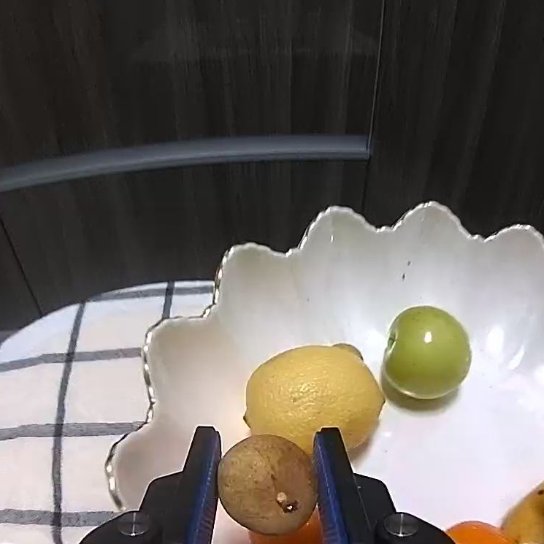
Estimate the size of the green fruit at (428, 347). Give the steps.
Actual size ≈ 5.0 cm
Edges: (416, 404), (438, 308)
Size in pixels = √((438 − 416)² + (404 − 308)²) = 98 px
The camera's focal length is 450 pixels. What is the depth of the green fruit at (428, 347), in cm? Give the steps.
Distance = focal length × actual size / size in pixels = 450 × 5.0 / 98 = 23.0 cm
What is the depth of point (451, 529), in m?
0.154
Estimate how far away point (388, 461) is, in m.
0.215
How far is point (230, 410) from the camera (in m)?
0.212
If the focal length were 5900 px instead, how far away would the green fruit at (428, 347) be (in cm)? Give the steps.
Distance = focal length × actual size / size in pixels = 5900 × 5.0 / 98 = 301.0 cm
